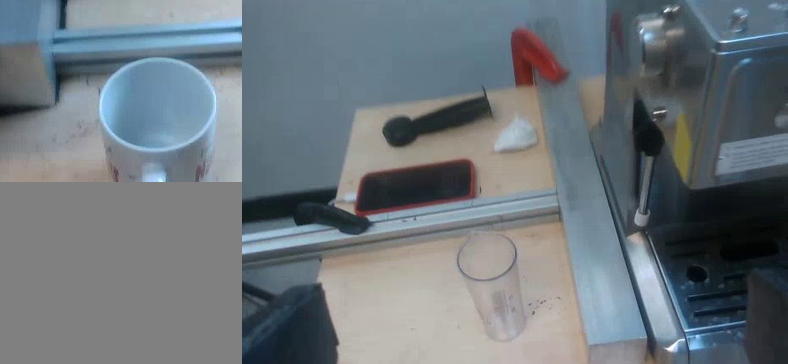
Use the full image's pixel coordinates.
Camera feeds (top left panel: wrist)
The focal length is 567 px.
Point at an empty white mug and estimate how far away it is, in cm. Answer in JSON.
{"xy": [158, 132], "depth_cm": 45.3}
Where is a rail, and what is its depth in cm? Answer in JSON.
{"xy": [186, 38], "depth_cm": 51.3}
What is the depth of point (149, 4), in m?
0.587
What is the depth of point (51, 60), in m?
0.502
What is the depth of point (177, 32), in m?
0.520
